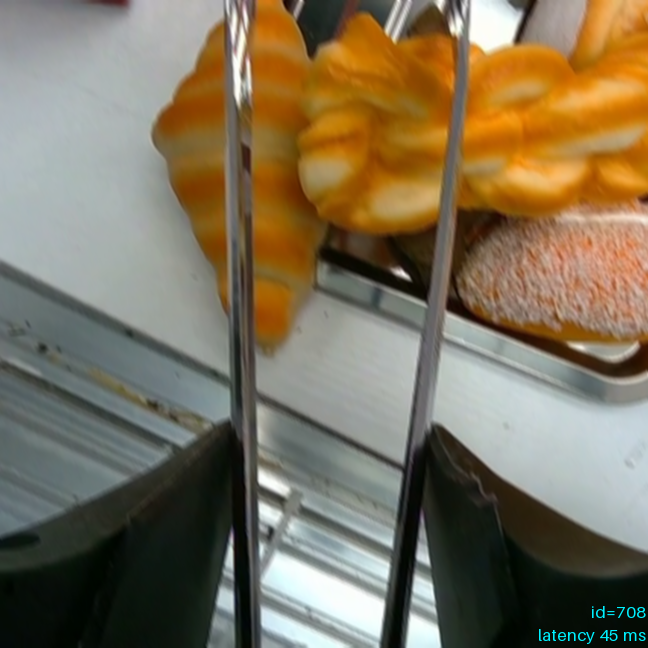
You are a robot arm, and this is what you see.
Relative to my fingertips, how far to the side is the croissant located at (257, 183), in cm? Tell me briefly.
Close to 3 centimetres to the left.

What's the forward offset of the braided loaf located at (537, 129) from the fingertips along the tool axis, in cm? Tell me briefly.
12 centimetres ahead.

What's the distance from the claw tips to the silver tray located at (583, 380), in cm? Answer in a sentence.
The gap is 19 centimetres.

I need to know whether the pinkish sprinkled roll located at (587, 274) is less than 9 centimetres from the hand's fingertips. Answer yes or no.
No.

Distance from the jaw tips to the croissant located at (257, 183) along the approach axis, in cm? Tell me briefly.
Estimated 13 centimetres.

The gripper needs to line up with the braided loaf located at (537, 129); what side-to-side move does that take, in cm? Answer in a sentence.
My estimate is 7 centimetres to the right.

